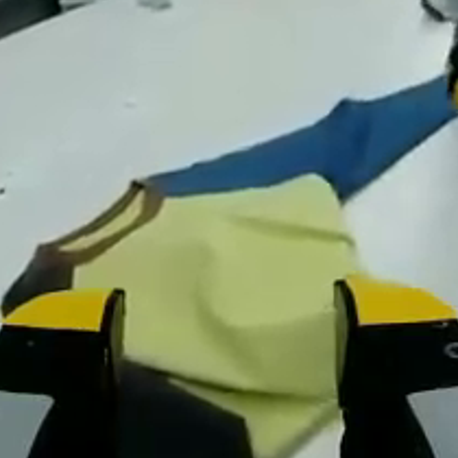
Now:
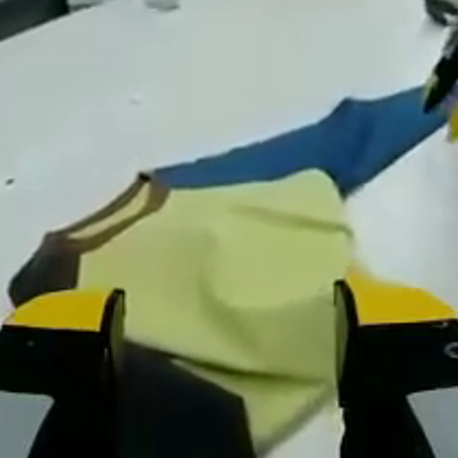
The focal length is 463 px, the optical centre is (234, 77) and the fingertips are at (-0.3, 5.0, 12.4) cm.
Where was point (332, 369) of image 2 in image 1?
[332, 376]
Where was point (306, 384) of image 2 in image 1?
[307, 403]
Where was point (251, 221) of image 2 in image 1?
[248, 231]
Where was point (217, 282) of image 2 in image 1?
[213, 297]
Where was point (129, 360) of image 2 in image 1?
[126, 378]
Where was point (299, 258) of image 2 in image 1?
[298, 270]
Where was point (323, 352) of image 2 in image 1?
[324, 364]
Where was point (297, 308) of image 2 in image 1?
[297, 324]
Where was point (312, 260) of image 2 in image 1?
[312, 271]
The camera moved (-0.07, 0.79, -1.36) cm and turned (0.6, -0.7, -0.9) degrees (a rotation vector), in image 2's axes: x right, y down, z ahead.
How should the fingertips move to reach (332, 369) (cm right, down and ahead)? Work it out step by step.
Match in image 1: (332, 376)
Lens distortion: too large to triangulate
Estimated depth ~ 22.9 cm
Right of the camera ~ 5.8 cm
Down from the camera ~ 17.2 cm
From the fingertips = (right, down, depth) - fingertips = (5.8, 17.2, 22.9) - (-0.3, 5.0, 12.4) = (6.1, 12.2, 10.5) cm
Between the fingers? no
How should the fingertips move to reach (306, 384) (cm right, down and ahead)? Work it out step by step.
Match in image 1: (307, 403)
Lens distortion: too large to triangulate
Estimated depth ~ 22.8 cm
Right of the camera ~ 4.3 cm
Down from the camera ~ 18.3 cm
From the fingertips = (right, down, depth) - fingertips = (4.3, 18.3, 22.8) - (-0.3, 5.0, 12.4) = (4.6, 13.3, 10.4) cm
Between the fingers? no
